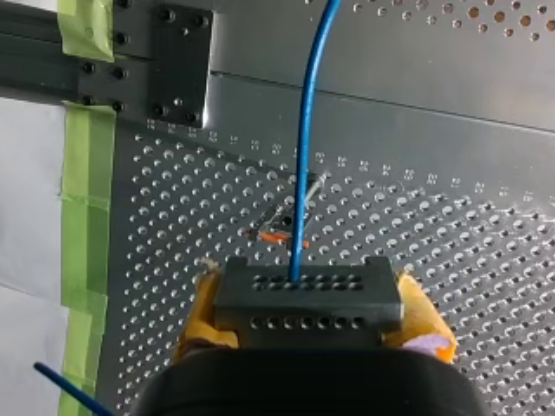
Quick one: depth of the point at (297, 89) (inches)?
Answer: It's 18 inches away.
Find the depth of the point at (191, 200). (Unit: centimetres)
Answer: Its depth is about 50 centimetres.
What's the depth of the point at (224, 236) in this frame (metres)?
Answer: About 0.50 metres from the camera.
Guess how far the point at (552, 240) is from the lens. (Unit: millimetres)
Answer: Somewhere near 443 millimetres.
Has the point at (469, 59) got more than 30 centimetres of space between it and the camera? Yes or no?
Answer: yes
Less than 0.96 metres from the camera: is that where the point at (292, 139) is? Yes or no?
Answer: yes
